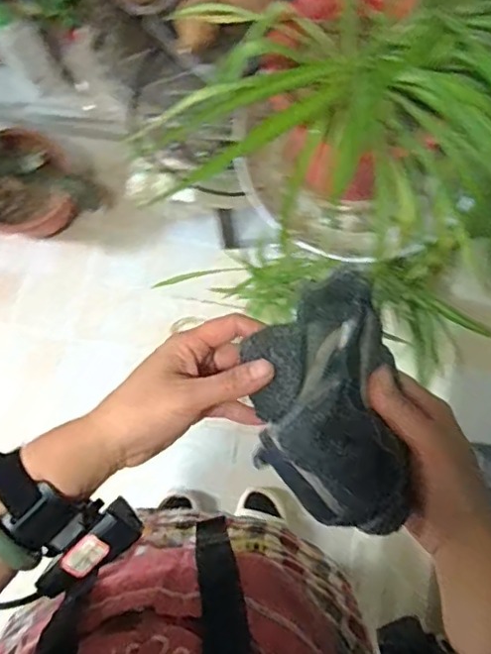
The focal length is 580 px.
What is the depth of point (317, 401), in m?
0.354
